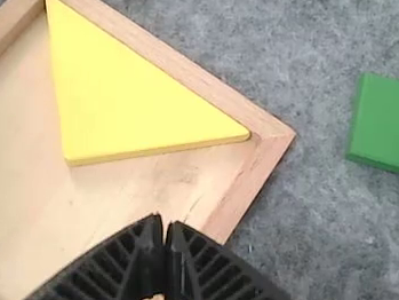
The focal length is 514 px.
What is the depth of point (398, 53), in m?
0.221
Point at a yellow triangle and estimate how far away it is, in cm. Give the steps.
Location: (115, 100)
Edges: (82, 164), (150, 63)
Apparent span = √((150 − 82)² + (164 − 63)²) = 122 px
Real span ≈ 4.7 cm
Distance from the camera = focal length × real span / apparent span = 514 × 4.7 / 122 = 19.8 cm
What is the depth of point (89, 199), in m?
0.189
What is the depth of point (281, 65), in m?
0.214
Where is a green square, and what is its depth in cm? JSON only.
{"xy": [398, 124], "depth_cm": 20.1}
